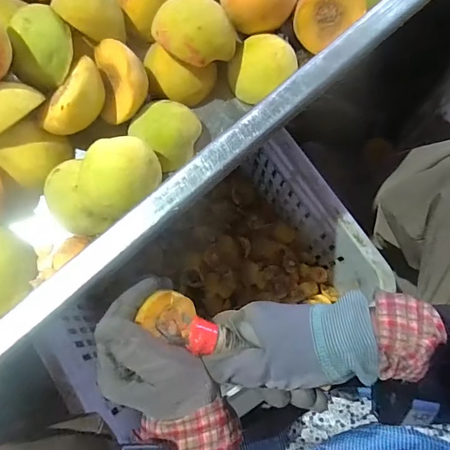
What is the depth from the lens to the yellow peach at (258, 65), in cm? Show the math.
Edges: (232, 90), (288, 42)
Real span across the line of sight: about 6.0 cm
Span in the image = sqrt((288 - 232)^2 + (90 - 42)^2) = 74 px
Focal length: about 400 px
Depth = focal length * real span / span in the image = 400 * 6.0 / 74 = 32.4 cm
